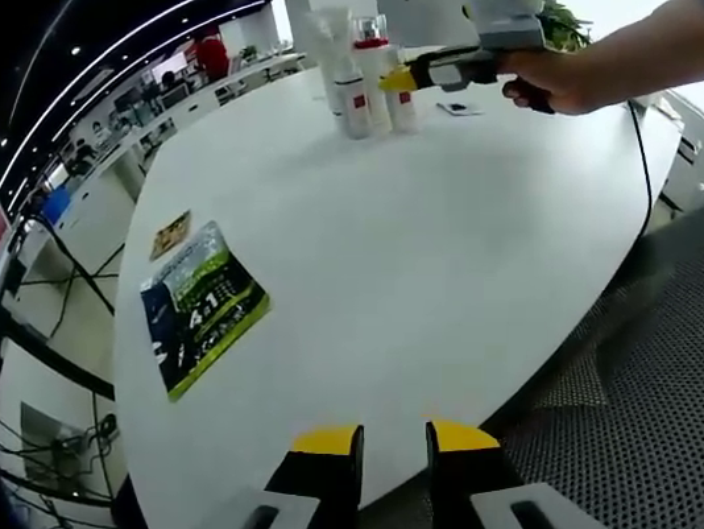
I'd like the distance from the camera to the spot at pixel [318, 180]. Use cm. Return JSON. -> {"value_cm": 28.7}
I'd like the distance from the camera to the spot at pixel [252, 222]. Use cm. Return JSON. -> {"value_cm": 26.6}
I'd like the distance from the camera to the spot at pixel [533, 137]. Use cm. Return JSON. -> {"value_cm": 28.8}
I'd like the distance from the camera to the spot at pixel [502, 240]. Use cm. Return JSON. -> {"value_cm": 18.7}
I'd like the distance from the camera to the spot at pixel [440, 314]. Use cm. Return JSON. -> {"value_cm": 16.1}
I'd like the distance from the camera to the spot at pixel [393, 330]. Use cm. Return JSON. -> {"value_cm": 16.2}
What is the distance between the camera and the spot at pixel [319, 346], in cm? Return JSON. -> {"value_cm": 16.6}
